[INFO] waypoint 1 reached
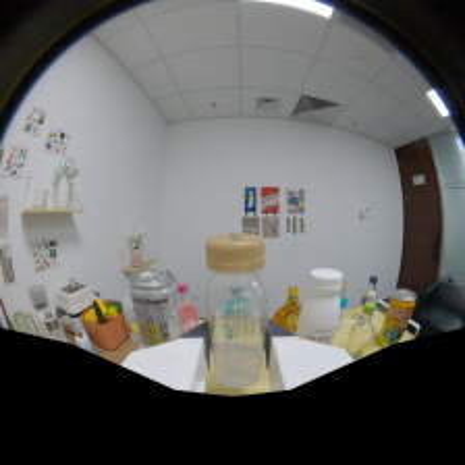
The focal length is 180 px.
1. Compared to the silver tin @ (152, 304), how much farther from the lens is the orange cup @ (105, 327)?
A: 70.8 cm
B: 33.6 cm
B: 33.6 cm
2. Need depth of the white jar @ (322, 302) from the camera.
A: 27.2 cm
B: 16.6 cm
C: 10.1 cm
B: 16.6 cm
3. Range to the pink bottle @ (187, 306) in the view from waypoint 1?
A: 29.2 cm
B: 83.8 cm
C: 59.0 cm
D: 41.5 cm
A: 29.2 cm
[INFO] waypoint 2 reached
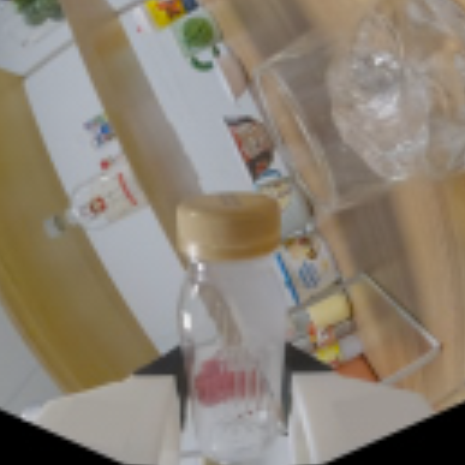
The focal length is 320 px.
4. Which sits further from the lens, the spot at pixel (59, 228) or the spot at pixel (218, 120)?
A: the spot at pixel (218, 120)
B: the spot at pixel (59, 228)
A: the spot at pixel (218, 120)
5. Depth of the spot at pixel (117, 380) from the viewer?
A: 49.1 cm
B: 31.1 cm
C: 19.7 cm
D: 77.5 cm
B: 31.1 cm
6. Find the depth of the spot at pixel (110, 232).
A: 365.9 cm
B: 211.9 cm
B: 211.9 cm
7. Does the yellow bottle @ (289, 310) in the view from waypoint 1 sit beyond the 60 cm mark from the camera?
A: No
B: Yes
A: No
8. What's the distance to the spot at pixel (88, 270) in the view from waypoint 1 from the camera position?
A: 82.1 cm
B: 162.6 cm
A: 82.1 cm
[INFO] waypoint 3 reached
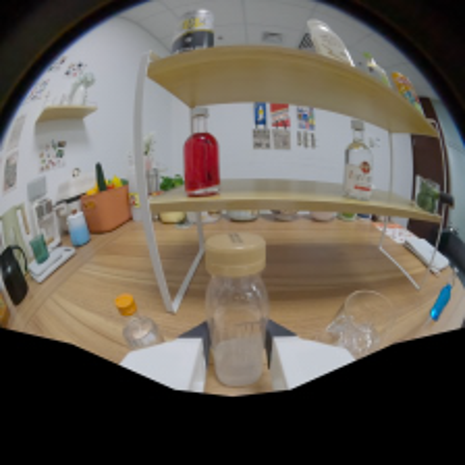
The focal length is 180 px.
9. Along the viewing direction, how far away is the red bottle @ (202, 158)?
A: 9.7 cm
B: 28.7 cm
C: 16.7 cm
C: 16.7 cm
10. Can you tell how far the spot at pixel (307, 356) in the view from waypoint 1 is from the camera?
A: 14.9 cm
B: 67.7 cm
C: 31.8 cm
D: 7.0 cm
D: 7.0 cm
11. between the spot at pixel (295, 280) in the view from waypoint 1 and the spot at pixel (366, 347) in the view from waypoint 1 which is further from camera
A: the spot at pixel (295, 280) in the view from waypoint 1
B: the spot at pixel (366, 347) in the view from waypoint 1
A: the spot at pixel (295, 280) in the view from waypoint 1
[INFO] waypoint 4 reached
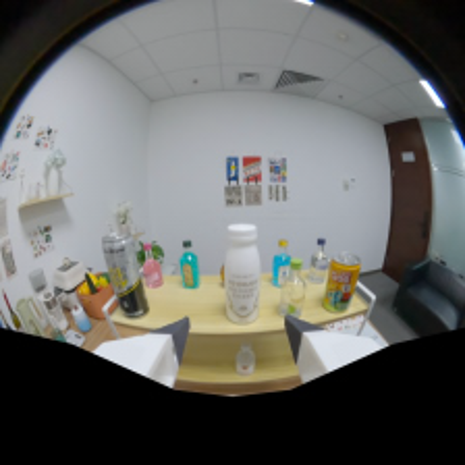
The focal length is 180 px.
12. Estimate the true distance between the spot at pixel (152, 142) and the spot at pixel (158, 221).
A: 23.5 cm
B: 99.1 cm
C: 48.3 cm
B: 99.1 cm
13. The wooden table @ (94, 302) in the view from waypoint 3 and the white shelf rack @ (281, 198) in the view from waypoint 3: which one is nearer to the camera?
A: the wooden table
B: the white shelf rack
B: the white shelf rack
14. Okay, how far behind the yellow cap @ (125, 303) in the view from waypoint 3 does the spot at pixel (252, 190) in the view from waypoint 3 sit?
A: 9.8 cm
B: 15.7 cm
A: 9.8 cm
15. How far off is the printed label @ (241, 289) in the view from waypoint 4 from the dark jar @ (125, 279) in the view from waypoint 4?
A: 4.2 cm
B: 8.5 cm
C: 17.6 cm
C: 17.6 cm
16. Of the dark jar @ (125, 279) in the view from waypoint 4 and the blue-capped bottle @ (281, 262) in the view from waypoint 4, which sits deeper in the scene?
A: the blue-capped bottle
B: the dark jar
A: the blue-capped bottle
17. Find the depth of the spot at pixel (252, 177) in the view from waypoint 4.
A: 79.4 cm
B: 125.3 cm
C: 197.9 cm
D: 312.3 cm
C: 197.9 cm
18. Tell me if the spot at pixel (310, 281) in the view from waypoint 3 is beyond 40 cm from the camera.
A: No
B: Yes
A: No
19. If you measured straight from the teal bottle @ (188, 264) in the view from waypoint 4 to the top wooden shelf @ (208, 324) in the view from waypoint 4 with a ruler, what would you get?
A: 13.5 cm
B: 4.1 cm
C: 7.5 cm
A: 13.5 cm
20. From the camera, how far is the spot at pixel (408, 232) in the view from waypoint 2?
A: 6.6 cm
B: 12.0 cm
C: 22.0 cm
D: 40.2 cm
C: 22.0 cm
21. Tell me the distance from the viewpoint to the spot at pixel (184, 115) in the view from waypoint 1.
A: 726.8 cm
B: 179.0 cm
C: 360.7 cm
B: 179.0 cm
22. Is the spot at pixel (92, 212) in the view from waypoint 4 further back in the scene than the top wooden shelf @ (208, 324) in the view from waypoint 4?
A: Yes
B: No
A: Yes
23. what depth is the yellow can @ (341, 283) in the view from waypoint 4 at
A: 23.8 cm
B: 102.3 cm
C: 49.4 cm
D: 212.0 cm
A: 23.8 cm
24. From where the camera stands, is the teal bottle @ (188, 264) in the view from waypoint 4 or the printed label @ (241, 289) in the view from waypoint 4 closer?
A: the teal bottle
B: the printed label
B: the printed label
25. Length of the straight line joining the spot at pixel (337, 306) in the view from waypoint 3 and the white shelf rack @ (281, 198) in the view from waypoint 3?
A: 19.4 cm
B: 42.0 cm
A: 19.4 cm
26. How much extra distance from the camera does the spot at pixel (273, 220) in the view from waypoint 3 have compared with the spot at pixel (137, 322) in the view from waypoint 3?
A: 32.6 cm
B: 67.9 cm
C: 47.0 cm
C: 47.0 cm
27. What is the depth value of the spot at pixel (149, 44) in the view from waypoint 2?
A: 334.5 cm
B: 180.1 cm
B: 180.1 cm
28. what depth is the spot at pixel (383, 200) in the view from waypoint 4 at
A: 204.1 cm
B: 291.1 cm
A: 204.1 cm
